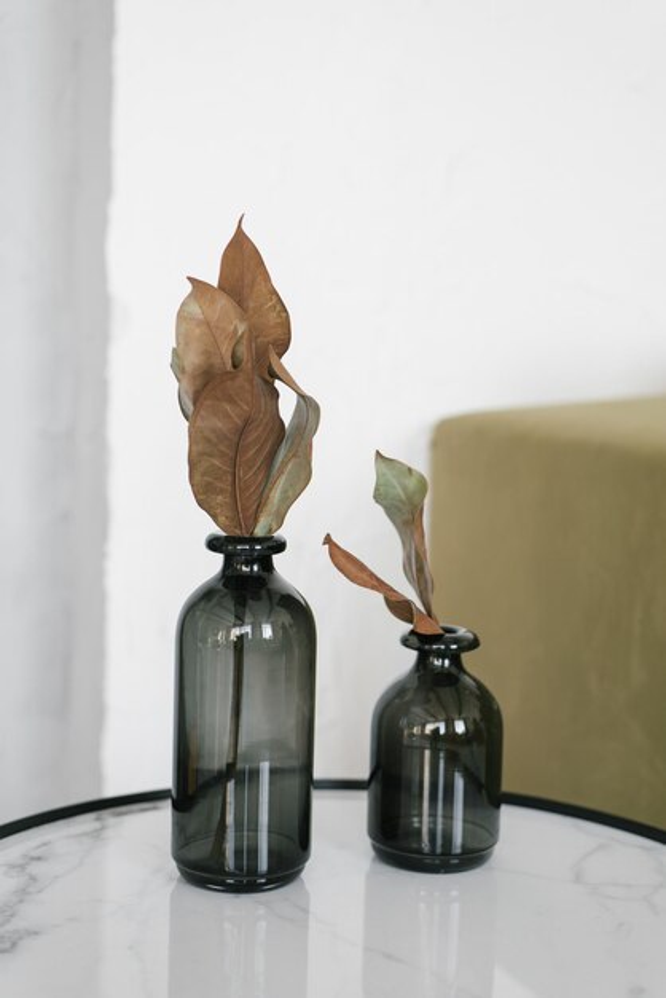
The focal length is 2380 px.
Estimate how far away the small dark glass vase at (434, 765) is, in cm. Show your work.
Opposite edges: (445, 626), (432, 873)
Actual size ≈ 15.2 cm
Apparent size = √((445 - 432)² + (873 - 626)²) = 247 px
Depth = focal length · actual size / apparent size = 2380 · 15.2 / 247 = 146.5 cm
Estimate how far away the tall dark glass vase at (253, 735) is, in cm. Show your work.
Opposite edges: (248, 538), (239, 890)
Actual size ≈ 20.9 cm
Apparent size = √((248 - 239)² + (890 - 538)²) = 352 px
Depth = focal length · actual size / apparent size = 2380 · 20.9 / 352 = 141.3 cm
